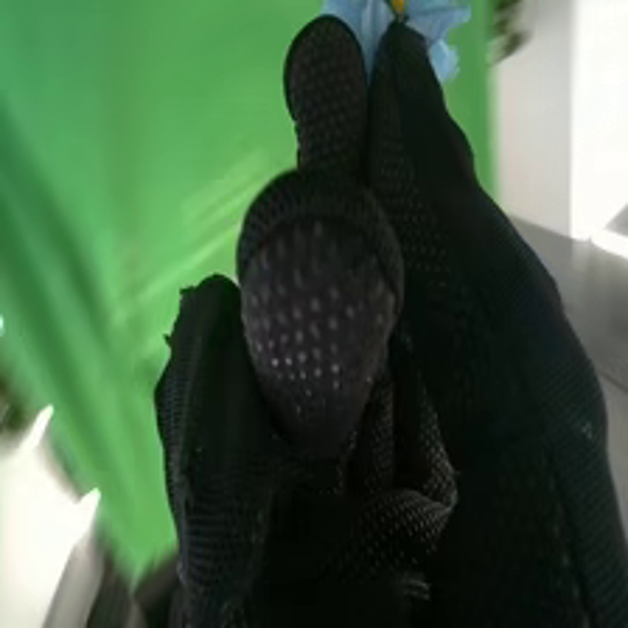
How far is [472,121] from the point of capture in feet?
4.28

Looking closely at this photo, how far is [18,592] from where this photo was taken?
2.21m

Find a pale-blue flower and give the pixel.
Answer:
[438, 21]

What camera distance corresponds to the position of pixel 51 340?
1.06 metres

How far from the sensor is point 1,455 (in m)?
2.25
